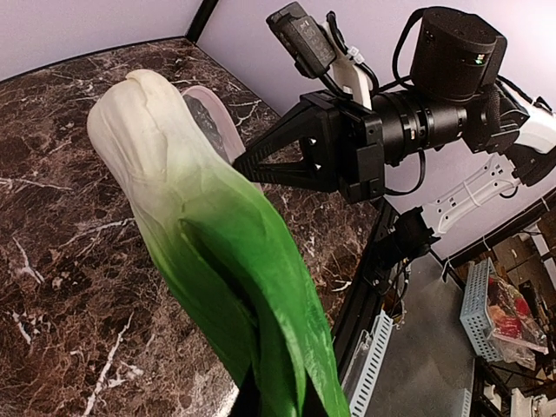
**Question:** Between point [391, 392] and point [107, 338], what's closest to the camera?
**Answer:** point [107, 338]

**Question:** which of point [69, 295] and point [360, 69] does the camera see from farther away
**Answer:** point [69, 295]

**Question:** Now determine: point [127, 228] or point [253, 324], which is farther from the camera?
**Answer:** point [127, 228]

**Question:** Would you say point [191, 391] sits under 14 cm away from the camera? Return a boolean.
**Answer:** false

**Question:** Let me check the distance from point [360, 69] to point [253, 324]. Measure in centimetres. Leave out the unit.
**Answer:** 17.8

